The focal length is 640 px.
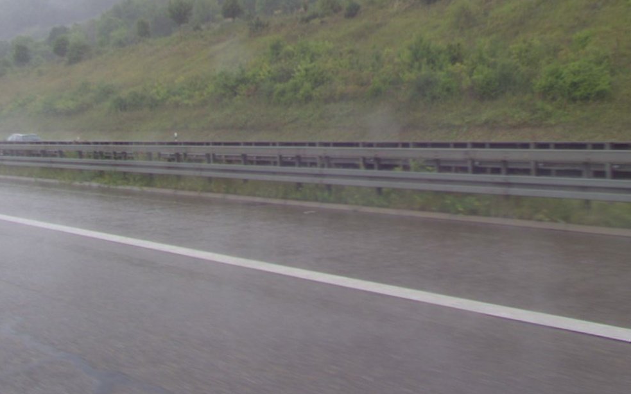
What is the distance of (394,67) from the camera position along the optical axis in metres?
48.8

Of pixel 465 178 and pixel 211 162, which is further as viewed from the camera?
pixel 211 162

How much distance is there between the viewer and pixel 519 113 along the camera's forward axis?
114ft

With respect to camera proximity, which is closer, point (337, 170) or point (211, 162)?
point (337, 170)

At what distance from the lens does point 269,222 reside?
14250mm

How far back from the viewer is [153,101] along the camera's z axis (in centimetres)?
6491

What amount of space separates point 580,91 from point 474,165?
78.7 ft

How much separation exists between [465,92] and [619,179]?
31.1 m

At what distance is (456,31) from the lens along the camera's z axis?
51.7 m

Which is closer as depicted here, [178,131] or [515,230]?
[515,230]

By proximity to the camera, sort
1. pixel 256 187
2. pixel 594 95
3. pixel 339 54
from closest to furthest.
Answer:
1. pixel 256 187
2. pixel 594 95
3. pixel 339 54

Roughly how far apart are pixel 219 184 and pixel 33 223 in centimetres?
517

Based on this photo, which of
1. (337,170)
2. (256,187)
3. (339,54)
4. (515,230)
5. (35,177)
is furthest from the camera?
(339,54)

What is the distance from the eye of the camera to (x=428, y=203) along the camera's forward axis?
37.7ft

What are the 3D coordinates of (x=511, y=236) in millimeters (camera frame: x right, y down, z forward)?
(3152, 604, 10414)

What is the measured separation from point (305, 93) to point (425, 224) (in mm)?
38085

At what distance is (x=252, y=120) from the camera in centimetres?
5003

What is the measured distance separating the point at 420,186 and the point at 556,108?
2475cm

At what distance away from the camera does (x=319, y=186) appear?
13.6 m

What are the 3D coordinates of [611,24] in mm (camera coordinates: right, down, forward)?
(19703, -11155, 41581)

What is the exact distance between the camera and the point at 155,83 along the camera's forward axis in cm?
7249

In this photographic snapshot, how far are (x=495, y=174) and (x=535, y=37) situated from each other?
122 feet

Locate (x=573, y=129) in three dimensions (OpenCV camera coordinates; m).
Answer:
(12.94, -3.29, 31.90)
